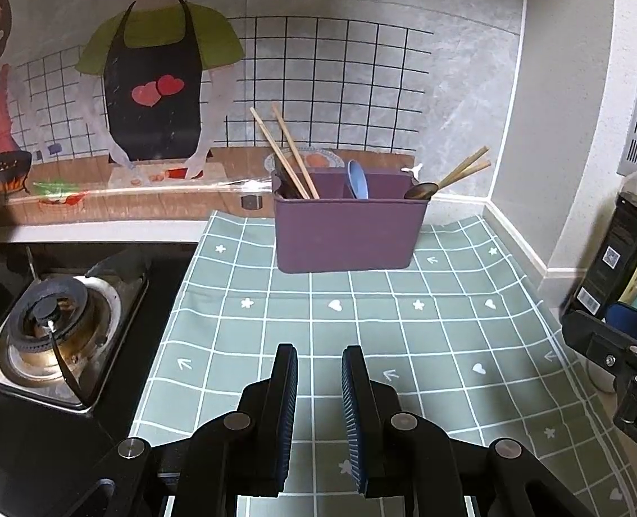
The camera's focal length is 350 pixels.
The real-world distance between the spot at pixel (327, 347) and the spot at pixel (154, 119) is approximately 0.410 m.
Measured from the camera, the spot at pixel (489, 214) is 0.517 m away.
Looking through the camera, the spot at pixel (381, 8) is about 0.371 m away.
